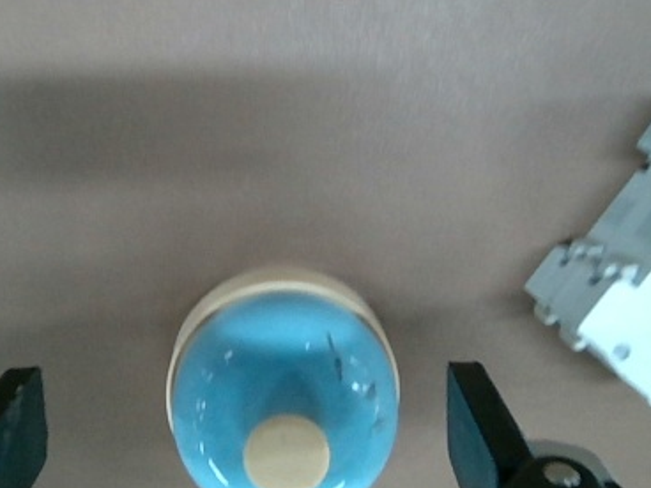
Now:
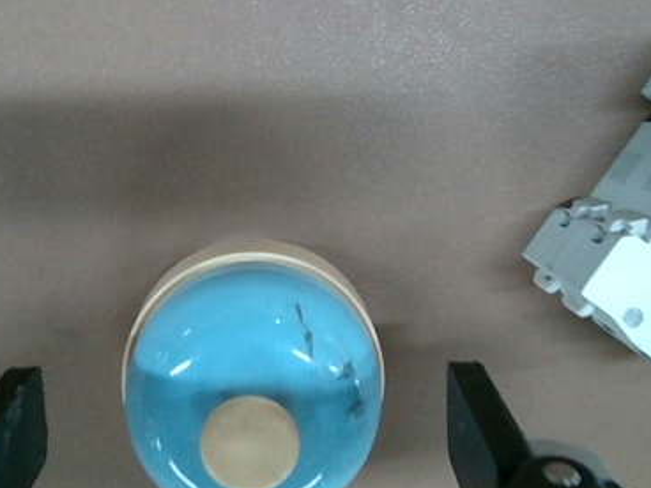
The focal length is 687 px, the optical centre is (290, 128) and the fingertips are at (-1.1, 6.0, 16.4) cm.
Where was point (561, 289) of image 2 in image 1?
[558, 321]
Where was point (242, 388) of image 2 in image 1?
[281, 407]
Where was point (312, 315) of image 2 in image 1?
[340, 342]
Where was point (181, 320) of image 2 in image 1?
[223, 344]
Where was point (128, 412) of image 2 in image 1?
[173, 422]
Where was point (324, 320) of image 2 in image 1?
[351, 346]
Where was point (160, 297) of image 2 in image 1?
[203, 321]
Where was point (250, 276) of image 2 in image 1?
[284, 305]
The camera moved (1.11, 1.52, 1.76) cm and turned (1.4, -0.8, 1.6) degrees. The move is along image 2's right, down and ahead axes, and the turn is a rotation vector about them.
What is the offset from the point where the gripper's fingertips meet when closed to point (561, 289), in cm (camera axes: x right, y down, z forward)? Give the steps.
Same point in image 1: (558, 321)
Lens distortion: small
With the camera's turn undone = (558, 321) rotated by (-1.4, 0.8, -1.6) degrees = (577, 333)
Parallax in y = 333 − 289 = 44 px
Pixels from centre = 333 − 128 = 205 px
Depth = (focal length × move down − pixels from centre × move ahead) / parallax = (687 × 1.52 − 205 × 1.76) / 44 = (1044.24 − 360.8) / 44 = 683.44 / 44 = 15.5 cm
Right of the camera = (x − centre x) × depth / focal length = (561 − 290) × 15.5 / 687 = 6.1 cm
Down from the camera = (y − centre y) × depth / focal length = (289 − 128) × 15.5 / 687 = 3.6 cm
From the fingertips = (right, down, depth) − fingertips = (6.1, 3.6, 15.5) − (-1.1, 6.0, 16.4) = (7.2, -2.4, -0.9) cm
Would the fingertips close on that exact spot? no
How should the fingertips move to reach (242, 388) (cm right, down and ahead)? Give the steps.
Same point in image 1: (281, 407)
Lens distortion: small
With the camera's turn undone = (281, 407) rotated by (-1.4, 0.8, -1.6) degrees = (299, 427)
Parallax in x = 299 − 242 = 57 px
Pixels from centre = 299 − 290 = 9 px
Depth = (focal length × move right − pixels from centre × move ahead) / parallax = (687 × 1.11 − 9 × 1.76) / 57 = (762.57 − 15.84) / 57 = 746.73 / 57 = 13.1 cm
Right of the camera = (x − centre x) × depth / focal length = (242 − 290) × 13.1 / 687 = -0.9 cm
Down from the camera = (y − centre y) × depth / focal length = (388 − 128) × 13.1 / 687 = 5.0 cm
From the fingertips = (right, down, depth) − fingertips = (-0.9, 5.0, 13.1) − (-1.1, 6.0, 16.4) = (0.2, -1.0, -3.3) cm
Would the fingertips close on that exact spot? maybe
